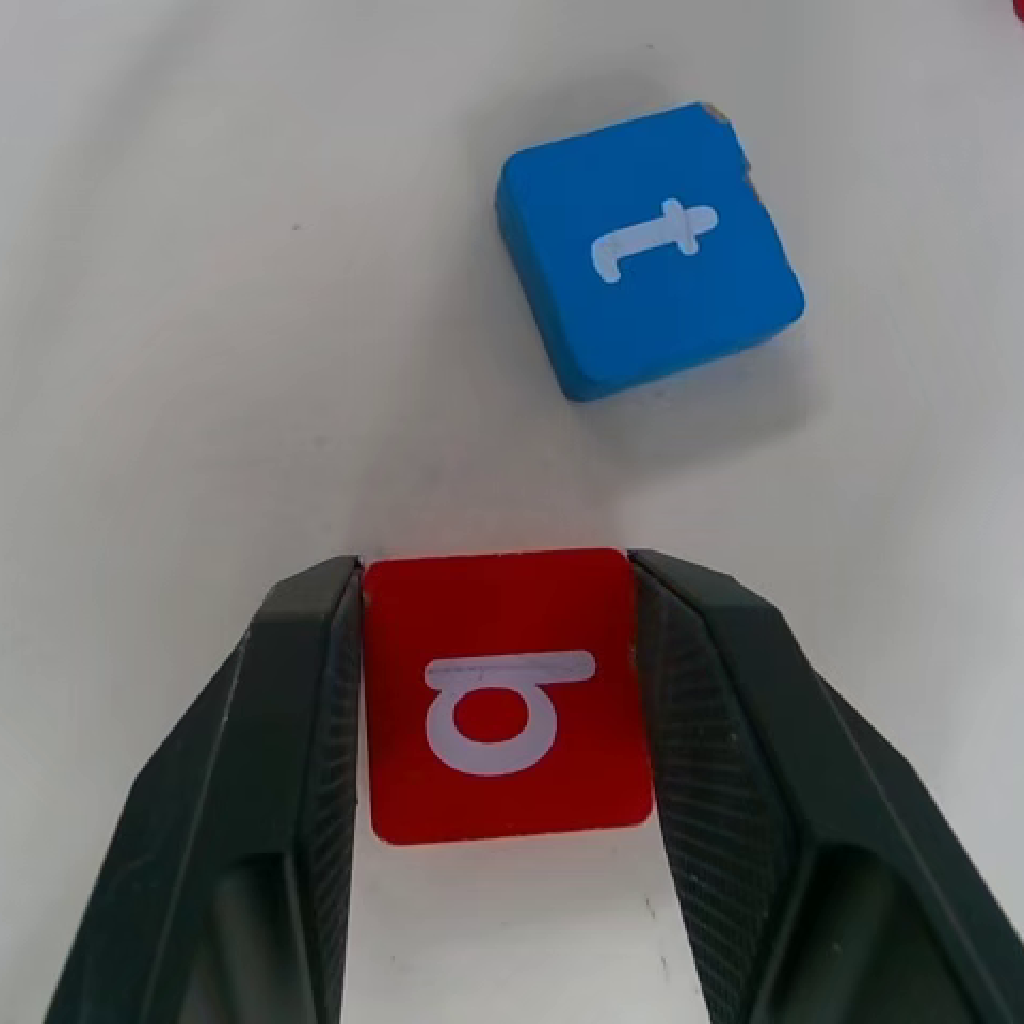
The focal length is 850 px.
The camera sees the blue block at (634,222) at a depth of 103 millimeters.
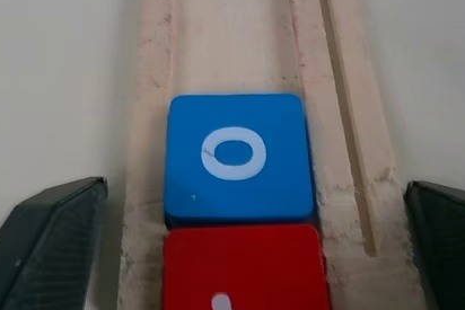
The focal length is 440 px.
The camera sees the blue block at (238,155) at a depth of 96 millimeters.
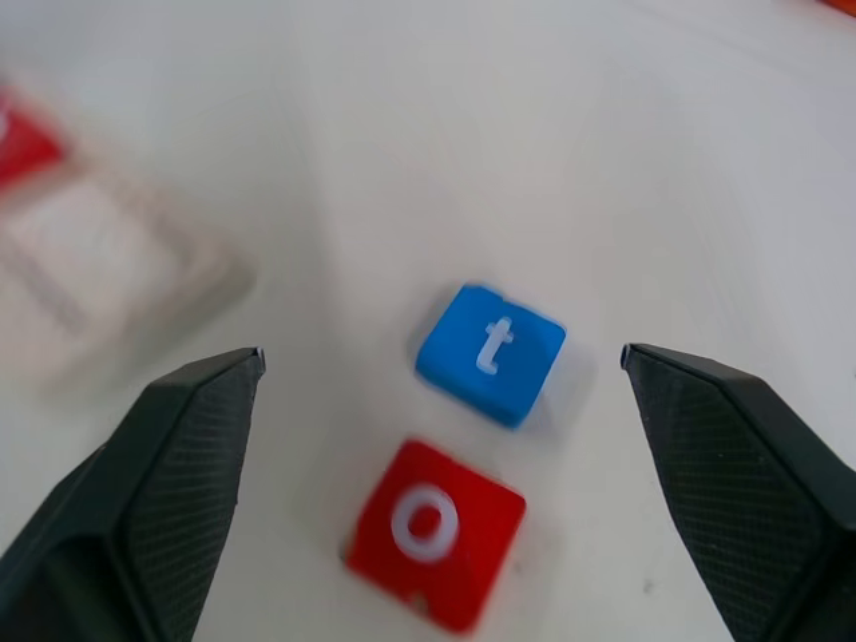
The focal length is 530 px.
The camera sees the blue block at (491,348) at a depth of 136 millimeters.
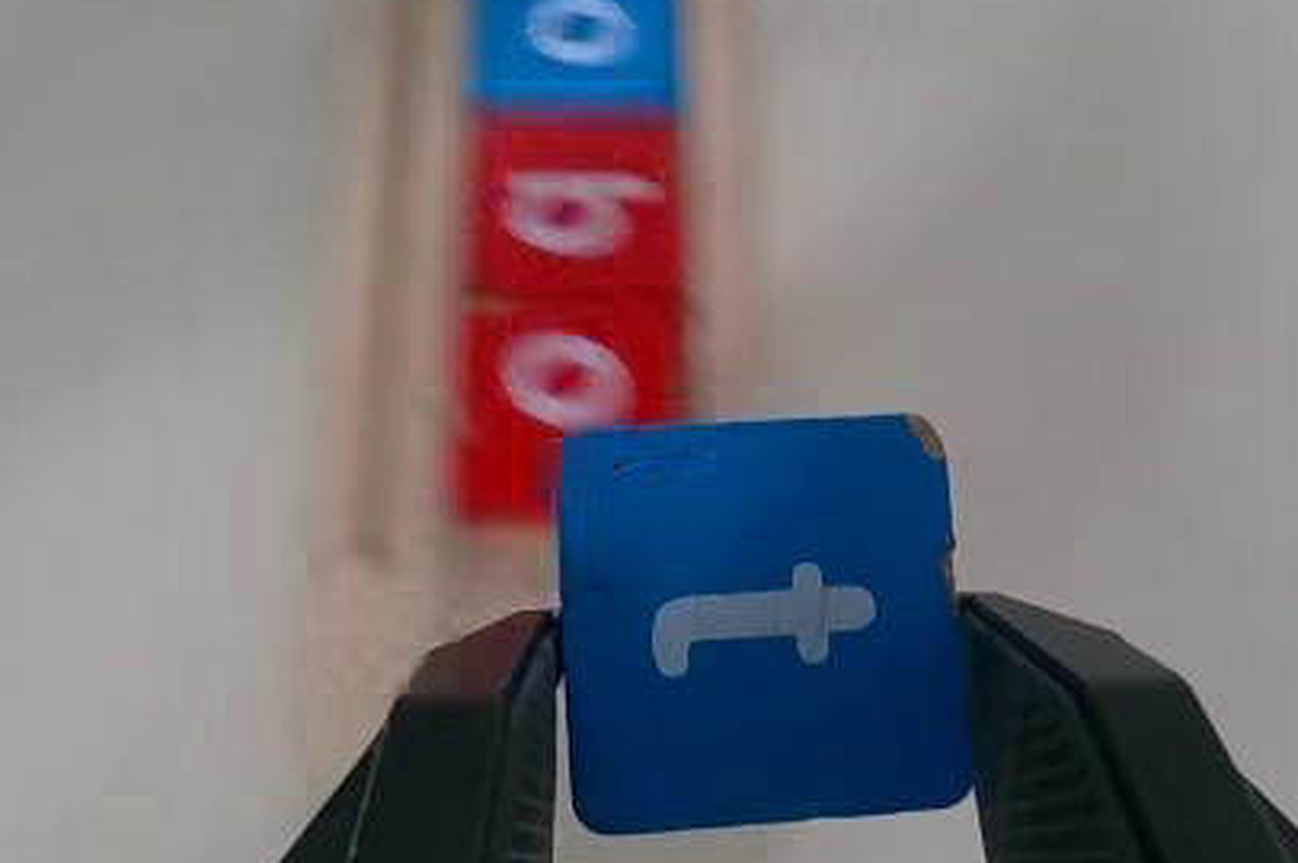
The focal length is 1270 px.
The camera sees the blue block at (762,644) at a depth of 99 millimeters.
